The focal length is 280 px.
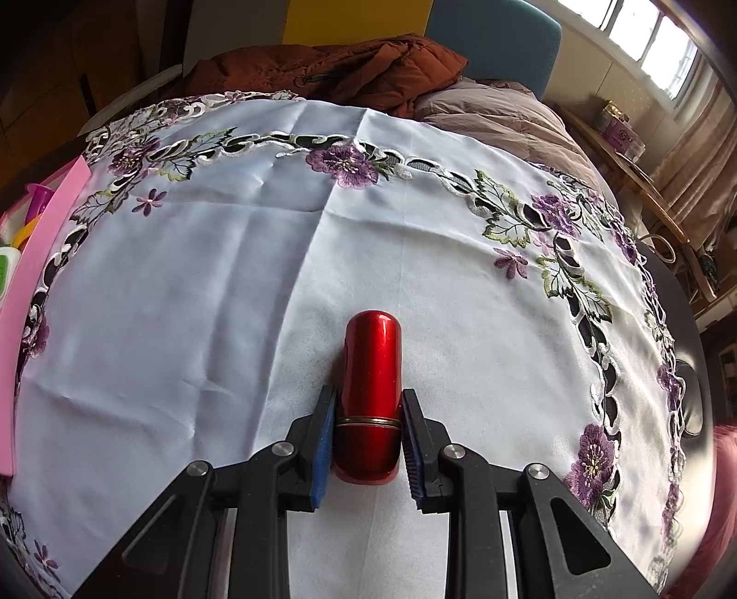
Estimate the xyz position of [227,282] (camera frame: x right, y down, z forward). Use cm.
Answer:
(-7.3, -2.1, 13.6)

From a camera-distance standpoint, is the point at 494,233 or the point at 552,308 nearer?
the point at 552,308

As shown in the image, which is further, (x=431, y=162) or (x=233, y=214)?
(x=431, y=162)

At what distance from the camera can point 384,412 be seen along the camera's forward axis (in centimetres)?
10.1

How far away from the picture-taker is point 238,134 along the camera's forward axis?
19.9cm

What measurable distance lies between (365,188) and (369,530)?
0.666ft

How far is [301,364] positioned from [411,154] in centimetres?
20.5

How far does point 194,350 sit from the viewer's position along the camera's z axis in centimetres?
11.7

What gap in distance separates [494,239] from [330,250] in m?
0.119

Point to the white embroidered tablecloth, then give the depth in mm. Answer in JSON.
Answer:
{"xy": [184, 322], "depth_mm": 122}

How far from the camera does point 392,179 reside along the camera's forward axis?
0.195m

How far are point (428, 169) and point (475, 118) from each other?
26.1cm

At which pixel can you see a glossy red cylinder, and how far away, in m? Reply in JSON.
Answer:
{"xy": [372, 355], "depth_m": 0.111}

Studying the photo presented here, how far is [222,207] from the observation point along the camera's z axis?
157 millimetres

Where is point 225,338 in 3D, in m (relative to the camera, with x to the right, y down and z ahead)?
(-0.067, 0.008, 0.123)

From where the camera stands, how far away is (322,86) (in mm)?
385

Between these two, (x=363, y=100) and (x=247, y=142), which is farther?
(x=363, y=100)

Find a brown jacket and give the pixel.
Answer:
(331, 69)

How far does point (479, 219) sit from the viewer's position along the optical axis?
19.3cm

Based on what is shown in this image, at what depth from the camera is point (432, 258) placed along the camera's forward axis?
0.166 meters
